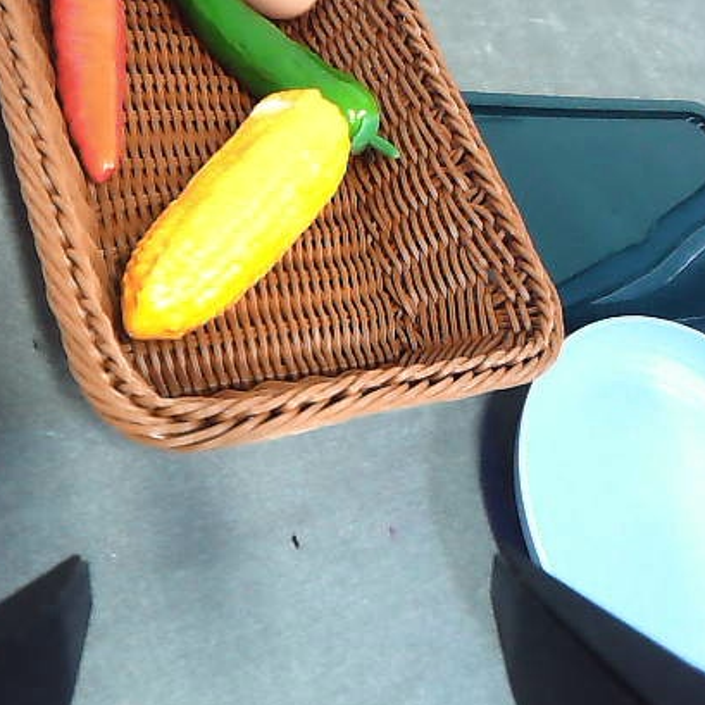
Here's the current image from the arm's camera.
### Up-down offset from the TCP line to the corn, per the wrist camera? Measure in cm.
A correction of 3.7 cm up.

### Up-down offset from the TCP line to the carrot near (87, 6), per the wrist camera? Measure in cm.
A correction of 10.3 cm up.

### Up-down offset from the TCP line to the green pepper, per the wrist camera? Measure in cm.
A correction of 8.4 cm up.

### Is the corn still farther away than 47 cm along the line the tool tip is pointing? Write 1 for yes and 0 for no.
0

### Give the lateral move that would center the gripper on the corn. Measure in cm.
1.2 cm to the left or so.

